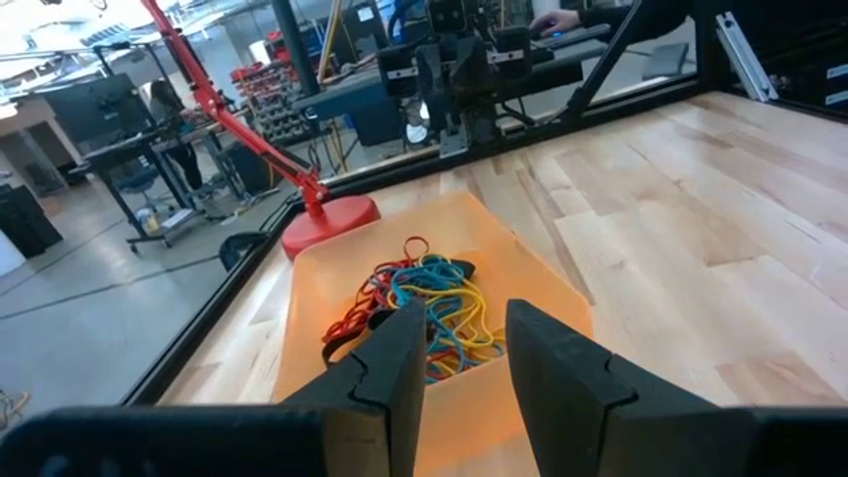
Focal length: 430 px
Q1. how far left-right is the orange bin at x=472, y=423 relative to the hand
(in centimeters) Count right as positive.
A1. 1.2

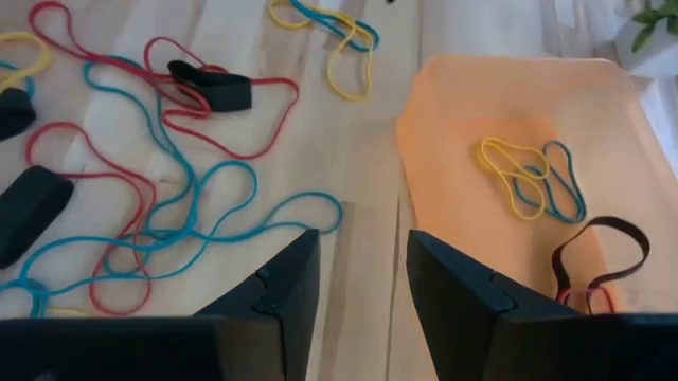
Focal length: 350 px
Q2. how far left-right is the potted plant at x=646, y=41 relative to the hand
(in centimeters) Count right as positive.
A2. 30.1

